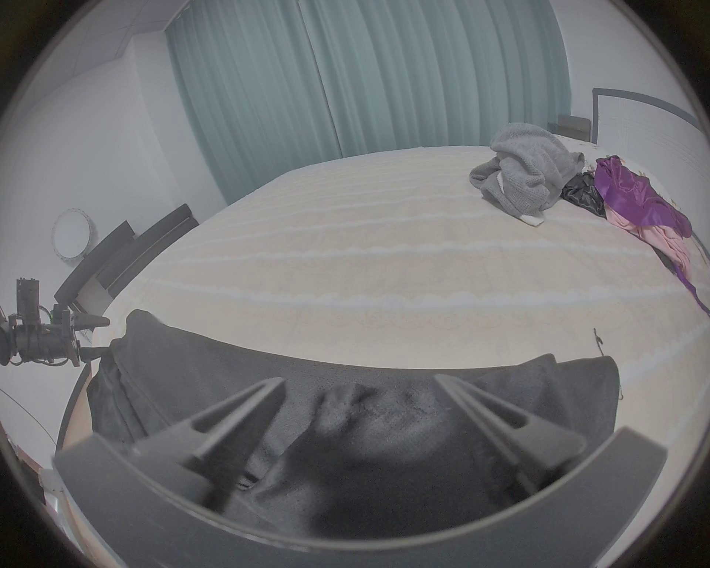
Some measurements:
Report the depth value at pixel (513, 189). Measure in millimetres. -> 189 mm
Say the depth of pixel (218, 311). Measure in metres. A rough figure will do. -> 0.20 m
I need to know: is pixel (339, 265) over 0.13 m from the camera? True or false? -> True
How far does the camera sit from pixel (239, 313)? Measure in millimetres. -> 190 mm
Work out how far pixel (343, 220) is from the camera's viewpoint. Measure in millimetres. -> 298 mm
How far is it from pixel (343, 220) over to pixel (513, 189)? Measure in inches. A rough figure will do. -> 10 in
